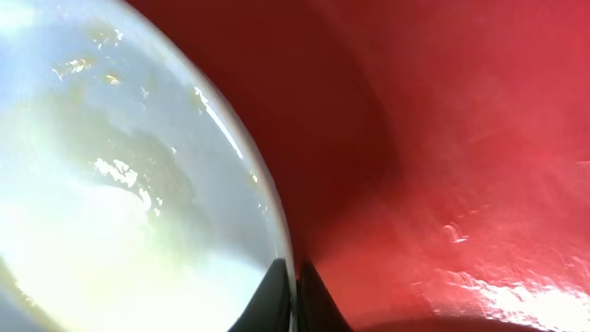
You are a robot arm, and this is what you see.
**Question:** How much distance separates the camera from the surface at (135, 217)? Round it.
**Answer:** 0.12 metres

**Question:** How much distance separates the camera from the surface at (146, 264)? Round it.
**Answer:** 0.12 metres

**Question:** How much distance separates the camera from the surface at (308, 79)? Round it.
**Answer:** 0.08 metres

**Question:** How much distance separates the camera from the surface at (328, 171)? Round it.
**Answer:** 0.09 metres

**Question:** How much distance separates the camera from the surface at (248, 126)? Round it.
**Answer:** 0.09 metres

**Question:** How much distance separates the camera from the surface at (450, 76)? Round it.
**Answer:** 0.07 metres

